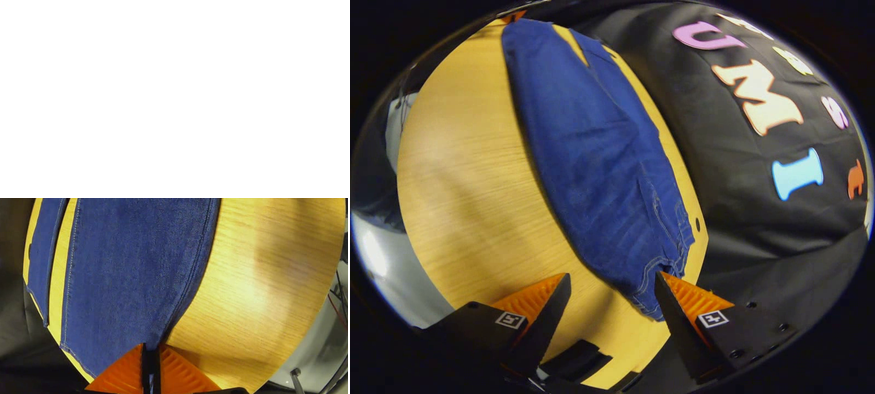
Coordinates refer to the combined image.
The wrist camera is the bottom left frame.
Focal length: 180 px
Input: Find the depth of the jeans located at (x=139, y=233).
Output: 0.13 m
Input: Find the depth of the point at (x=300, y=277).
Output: 0.08 m
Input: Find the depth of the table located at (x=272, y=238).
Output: 0.08 m
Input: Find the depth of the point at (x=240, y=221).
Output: 0.09 m
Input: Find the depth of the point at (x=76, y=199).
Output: 0.19 m
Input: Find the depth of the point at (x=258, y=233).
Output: 0.08 m
